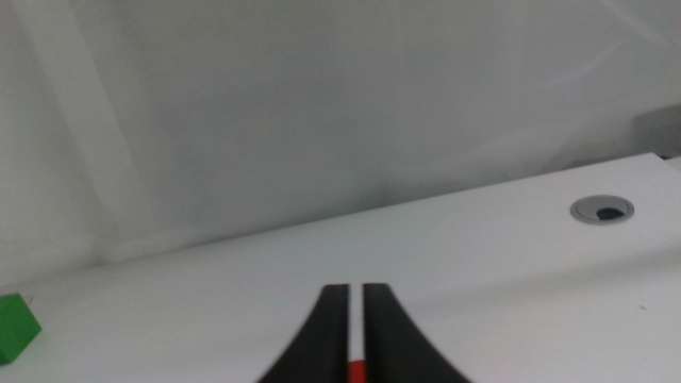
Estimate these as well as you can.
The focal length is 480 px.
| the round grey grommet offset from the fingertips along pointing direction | 348 mm |
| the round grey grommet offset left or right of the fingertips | right 249 mm |
